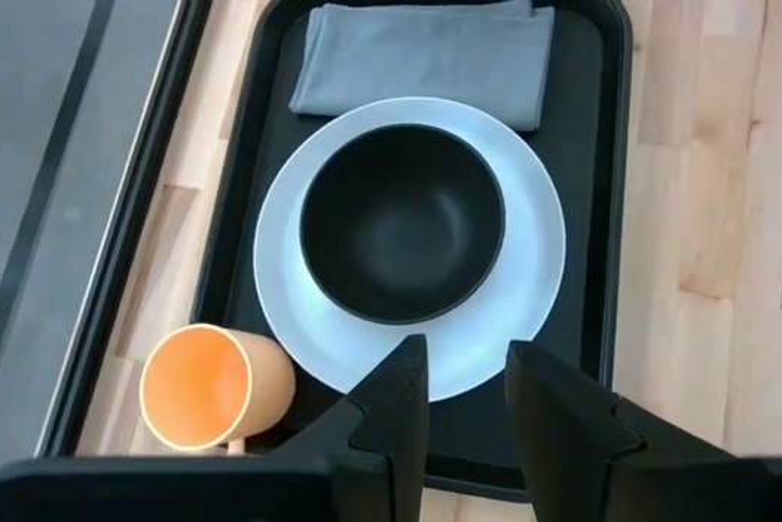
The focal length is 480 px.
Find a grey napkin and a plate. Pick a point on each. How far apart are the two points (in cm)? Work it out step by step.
Grey napkin: pixel (457, 52), depth ~ 45.2 cm
Plate: pixel (338, 344), depth ~ 41.4 cm
Offset in the image plane ~ 28.8 cm
Depth offset = 45.2 - 41.4 = 3.8 cm
Total distance = sqrt(offset in the image plane**2 + depth offset**2) = sqrt(28.8**2 + 3.8**2) = 29.0 cm
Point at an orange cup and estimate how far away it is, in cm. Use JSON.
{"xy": [219, 384], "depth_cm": 39.3}
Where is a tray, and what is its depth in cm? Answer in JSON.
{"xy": [579, 140], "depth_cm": 42.1}
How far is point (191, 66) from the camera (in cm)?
49.3
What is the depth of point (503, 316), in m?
0.40
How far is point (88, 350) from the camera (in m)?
0.43
